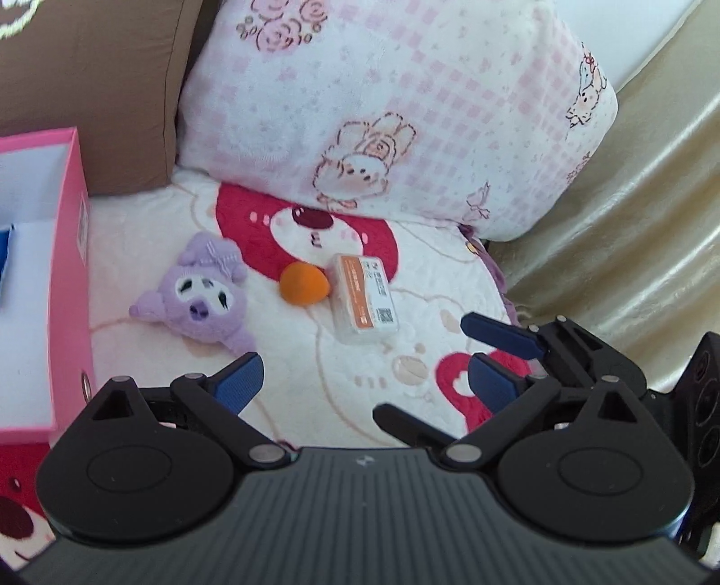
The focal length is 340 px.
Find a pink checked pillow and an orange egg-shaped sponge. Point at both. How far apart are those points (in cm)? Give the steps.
Pink checked pillow: at (433, 112), depth ≈ 33.5 cm
Orange egg-shaped sponge: at (303, 283), depth ≈ 30.4 cm
Offset across the image ≈ 22.9 cm
Depth offset = 33.5 − 30.4 = 3.1 cm
Distance = √(offset across the image² + depth offset²) = √(22.9² + 3.1²) = 23.1 cm
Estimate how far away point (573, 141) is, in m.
0.429
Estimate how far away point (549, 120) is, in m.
0.379
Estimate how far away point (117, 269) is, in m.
0.242
